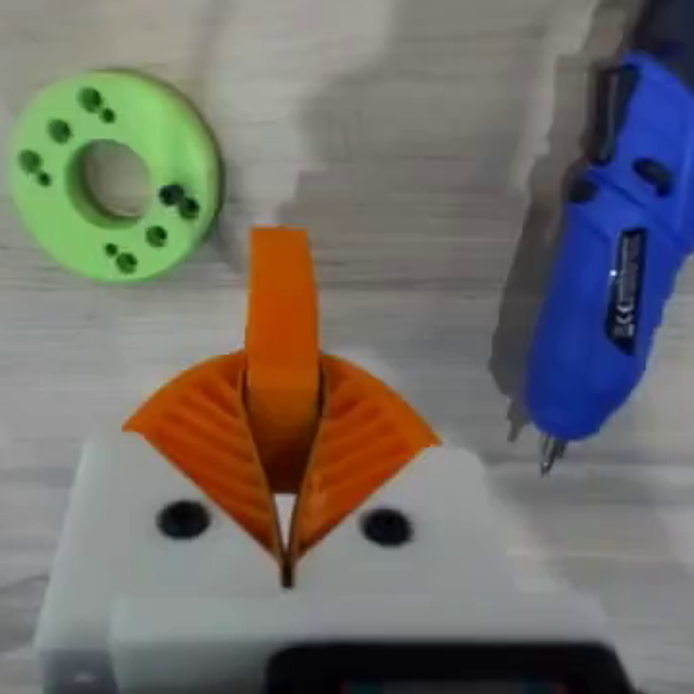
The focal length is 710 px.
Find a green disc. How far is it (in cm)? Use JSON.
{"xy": [116, 106], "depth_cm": 28.6}
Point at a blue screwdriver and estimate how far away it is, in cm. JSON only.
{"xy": [673, 97], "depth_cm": 24.8}
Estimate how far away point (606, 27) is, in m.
0.275
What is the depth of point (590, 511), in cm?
36.0
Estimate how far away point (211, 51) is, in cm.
29.2
